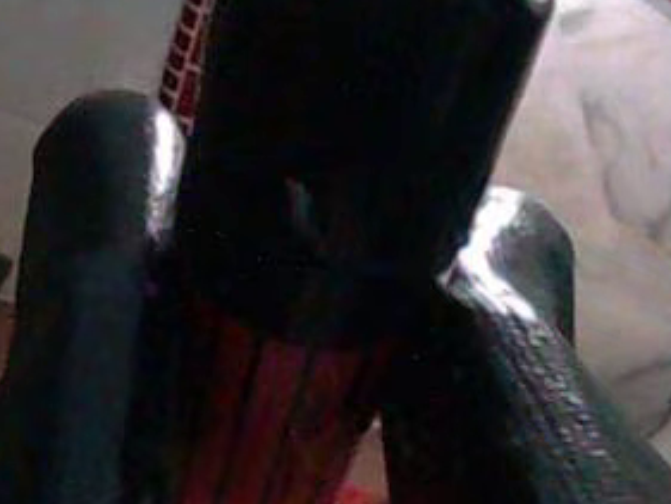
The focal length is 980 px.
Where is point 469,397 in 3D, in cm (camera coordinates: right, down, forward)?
(1.0, 1.1, 7.7)

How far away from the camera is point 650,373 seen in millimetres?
1126

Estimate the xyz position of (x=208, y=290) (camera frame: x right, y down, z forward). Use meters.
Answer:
(-0.010, 0.003, 0.079)

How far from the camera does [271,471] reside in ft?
0.299

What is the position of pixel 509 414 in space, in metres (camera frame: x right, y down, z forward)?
(0.012, 0.012, 0.073)

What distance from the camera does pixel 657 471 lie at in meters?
0.075

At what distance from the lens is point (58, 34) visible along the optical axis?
65.4 cm

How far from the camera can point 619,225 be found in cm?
126.8

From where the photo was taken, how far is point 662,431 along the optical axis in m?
1.081

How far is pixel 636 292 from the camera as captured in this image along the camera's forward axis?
3.945 ft

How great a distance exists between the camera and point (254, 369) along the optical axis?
0.081m

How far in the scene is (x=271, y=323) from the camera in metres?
0.079
